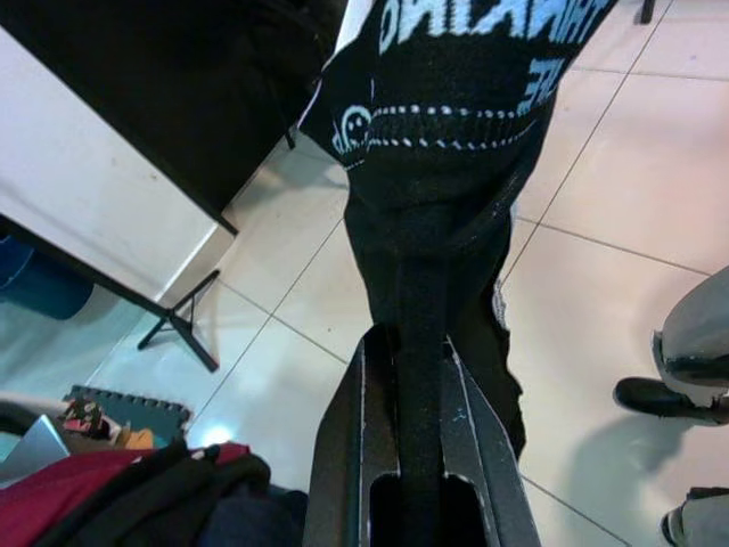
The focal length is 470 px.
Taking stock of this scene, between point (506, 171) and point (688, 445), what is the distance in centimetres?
98.5

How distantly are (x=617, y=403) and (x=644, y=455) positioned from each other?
3.84 inches

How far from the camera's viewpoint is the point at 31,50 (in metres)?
0.97

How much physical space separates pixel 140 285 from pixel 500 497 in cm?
138.6

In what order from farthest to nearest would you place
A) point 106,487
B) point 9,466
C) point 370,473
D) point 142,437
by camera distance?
point 142,437 > point 9,466 > point 106,487 > point 370,473

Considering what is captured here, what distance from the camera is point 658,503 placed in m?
0.80

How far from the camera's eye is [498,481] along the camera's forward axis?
0.07 m

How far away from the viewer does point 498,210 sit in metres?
0.08

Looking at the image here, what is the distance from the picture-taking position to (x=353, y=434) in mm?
72

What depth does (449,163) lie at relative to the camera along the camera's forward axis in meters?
0.07

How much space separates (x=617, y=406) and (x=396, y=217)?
39.08 inches

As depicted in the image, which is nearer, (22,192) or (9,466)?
(9,466)

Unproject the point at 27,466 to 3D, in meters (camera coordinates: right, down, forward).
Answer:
(-0.387, 0.221, 0.522)

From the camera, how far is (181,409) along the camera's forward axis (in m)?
1.20

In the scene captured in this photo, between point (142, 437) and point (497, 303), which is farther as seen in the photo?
point (142, 437)

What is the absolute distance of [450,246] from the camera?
0.251 feet

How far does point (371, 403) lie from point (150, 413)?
133.6 centimetres

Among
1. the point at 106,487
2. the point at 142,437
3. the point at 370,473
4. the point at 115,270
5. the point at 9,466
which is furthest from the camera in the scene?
the point at 115,270

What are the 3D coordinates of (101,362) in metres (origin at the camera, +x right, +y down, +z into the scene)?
(-0.811, 0.278, 1.398)

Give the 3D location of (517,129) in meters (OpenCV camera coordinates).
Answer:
(0.024, -0.023, 0.074)

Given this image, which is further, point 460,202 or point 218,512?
point 218,512

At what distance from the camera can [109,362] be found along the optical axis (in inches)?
54.59

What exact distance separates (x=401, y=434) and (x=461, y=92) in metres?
0.05
